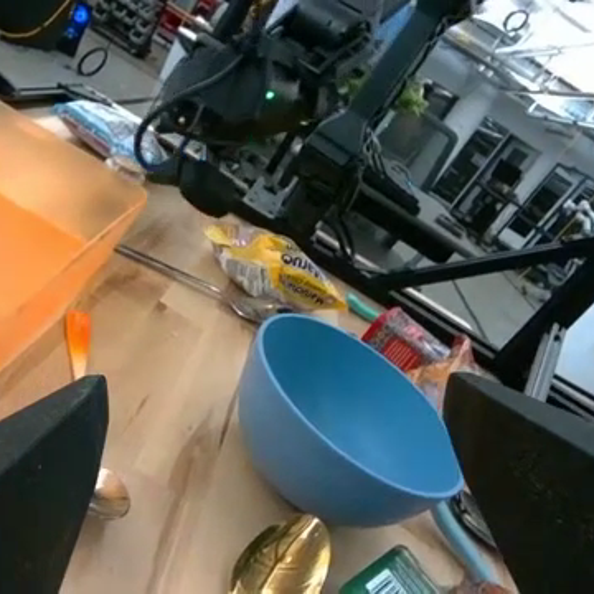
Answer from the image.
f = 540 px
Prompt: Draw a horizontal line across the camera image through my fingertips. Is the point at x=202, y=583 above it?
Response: no

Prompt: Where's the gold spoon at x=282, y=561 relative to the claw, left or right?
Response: right

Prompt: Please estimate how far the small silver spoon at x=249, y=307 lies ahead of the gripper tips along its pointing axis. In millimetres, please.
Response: 381 millimetres

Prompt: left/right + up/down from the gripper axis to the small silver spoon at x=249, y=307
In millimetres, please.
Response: right: 7 millimetres, then down: 124 millimetres

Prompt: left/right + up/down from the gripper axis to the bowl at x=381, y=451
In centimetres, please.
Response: right: 9.5 centimetres, then down: 17.0 centimetres

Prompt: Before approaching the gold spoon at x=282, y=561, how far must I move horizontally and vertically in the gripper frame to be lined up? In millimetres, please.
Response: right: 14 millimetres, then down: 143 millimetres

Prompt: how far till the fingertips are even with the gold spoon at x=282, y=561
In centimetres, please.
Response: 9.5 centimetres

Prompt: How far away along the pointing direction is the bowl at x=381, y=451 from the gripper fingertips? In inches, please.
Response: 8.6 inches

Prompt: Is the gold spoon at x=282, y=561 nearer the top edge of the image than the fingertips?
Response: no

